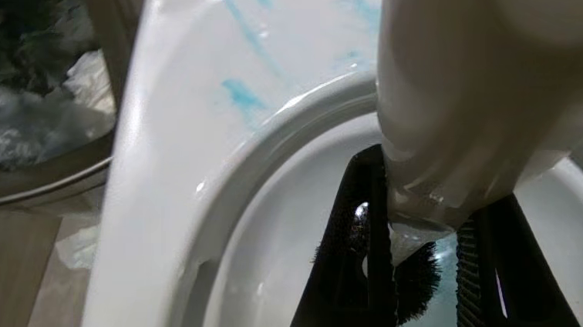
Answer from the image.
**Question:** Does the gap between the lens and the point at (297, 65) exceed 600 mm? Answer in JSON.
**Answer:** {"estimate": false}

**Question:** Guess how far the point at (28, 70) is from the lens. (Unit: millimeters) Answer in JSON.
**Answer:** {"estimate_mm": 564}

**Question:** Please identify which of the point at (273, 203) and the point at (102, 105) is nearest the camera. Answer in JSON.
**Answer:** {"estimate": "point at (273, 203)"}

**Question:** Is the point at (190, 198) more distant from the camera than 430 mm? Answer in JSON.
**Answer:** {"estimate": false}

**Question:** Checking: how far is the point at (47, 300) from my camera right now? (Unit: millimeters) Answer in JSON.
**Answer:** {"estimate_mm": 741}

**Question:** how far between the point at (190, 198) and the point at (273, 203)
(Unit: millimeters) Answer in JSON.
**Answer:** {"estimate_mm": 81}

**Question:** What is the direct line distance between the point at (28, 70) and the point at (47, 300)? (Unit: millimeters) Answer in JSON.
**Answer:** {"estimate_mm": 344}

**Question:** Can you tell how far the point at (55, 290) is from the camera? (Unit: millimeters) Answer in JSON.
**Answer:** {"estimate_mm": 740}

